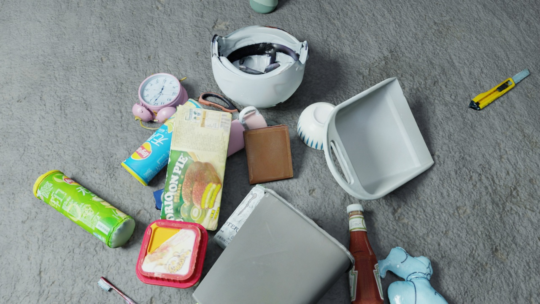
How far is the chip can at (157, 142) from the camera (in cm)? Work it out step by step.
Opposite edges: (200, 103), (132, 175)
True size parallel to the image plane ≈ 22.1 cm
Size in the image = √((200 − 132)² + (175 − 103)²) = 99 px
Focal length ≈ 390 px
Distance from the camera = focal length × true size / size in the image = 390 × 22.1 / 99 = 87.1 cm
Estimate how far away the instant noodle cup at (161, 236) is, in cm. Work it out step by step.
Opposite edges: (138, 253), (205, 253)
True size parallel to the image plane ≈ 12.5 cm
Size in the image = 205 − 138 = 67 px
Distance from the camera = focal length × true size / size in the image = 390 × 12.5 / 67 = 72.8 cm
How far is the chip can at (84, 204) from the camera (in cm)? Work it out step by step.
Opposite edges: (37, 178), (129, 238)
True size parallel to the image plane ≈ 22.7 cm
Size in the image = √((129 − 37)² + (238 − 178)²) = 110 px
Distance from the camera = focal length × true size / size in the image = 390 × 22.7 / 110 = 80.5 cm
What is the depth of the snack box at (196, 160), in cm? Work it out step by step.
Opposite edges: (204, 108), (187, 222)
True size parallel to the image plane ≈ 23.4 cm
Size in the image = √((204 − 187)² + (222 − 108)²) = 115 px
Distance from the camera = focal length × true size / size in the image = 390 × 23.4 / 115 = 79.4 cm
